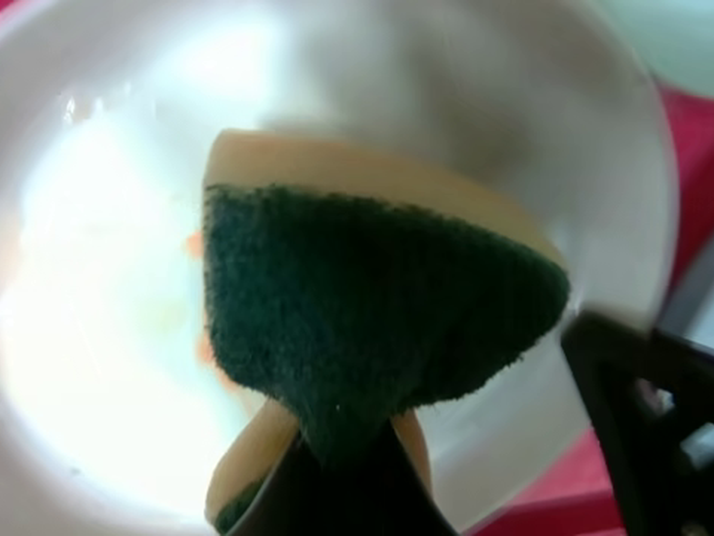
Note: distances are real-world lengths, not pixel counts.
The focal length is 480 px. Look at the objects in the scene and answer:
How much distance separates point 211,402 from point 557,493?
0.160m

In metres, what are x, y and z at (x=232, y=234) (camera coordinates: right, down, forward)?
(-0.017, -0.005, 0.066)

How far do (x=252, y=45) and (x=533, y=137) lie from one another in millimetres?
69

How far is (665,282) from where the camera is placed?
6.27 inches

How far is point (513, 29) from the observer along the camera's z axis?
10.1 centimetres

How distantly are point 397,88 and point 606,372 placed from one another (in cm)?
9.9

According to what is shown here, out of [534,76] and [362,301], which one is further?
[534,76]

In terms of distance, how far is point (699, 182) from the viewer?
0.145 meters

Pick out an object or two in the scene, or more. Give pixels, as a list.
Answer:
- white plate [94,298]

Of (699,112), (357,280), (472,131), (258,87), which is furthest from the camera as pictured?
(699,112)

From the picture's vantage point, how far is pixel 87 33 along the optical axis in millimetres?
81

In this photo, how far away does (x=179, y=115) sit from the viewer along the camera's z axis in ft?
0.296

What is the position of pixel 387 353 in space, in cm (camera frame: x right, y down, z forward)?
(0.5, 1.3, 7.3)

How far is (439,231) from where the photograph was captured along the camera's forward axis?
73mm

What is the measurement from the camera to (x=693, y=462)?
0.131m

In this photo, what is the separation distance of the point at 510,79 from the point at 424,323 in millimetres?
64

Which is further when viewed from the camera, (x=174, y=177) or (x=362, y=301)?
(x=174, y=177)

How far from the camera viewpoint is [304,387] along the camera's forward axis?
7.2 centimetres
